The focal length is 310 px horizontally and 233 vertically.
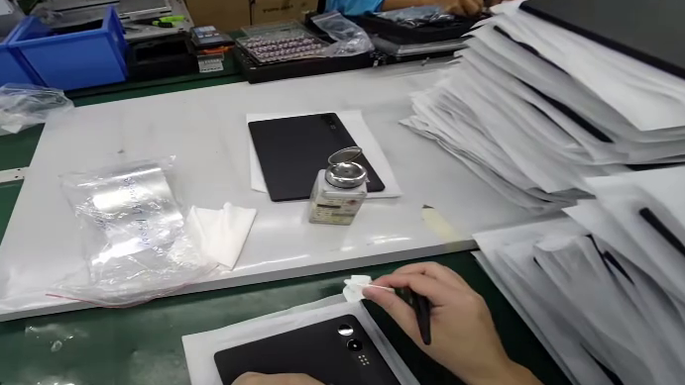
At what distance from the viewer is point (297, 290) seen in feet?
1.181

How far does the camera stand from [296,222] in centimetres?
40.7

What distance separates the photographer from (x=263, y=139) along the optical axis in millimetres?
522

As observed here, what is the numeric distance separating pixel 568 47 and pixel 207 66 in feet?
2.180

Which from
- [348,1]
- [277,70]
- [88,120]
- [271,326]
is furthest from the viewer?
[348,1]

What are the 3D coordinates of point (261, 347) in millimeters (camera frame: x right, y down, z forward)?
(-76, 206, 292)

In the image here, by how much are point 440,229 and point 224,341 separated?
30.6 cm

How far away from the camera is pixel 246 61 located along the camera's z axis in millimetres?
691

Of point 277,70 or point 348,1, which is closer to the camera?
point 277,70

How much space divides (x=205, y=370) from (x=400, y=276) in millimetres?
221

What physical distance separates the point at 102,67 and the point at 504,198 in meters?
0.819

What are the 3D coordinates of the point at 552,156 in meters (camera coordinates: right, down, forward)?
(0.199, -0.045, 0.427)

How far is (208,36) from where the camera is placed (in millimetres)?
853

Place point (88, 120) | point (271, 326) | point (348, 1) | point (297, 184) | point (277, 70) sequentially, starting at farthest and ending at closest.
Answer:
point (348, 1) > point (277, 70) > point (88, 120) > point (297, 184) > point (271, 326)

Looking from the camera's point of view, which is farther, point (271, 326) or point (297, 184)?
point (297, 184)

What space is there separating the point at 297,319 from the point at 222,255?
0.398ft

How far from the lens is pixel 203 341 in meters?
0.279

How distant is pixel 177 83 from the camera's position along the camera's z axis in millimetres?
693

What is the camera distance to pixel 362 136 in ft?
1.868

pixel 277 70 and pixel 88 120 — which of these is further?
pixel 277 70

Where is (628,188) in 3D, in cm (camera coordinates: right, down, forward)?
(18.8, -0.1, 31.0)

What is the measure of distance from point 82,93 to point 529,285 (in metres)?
0.920

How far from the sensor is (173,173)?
42.3 centimetres
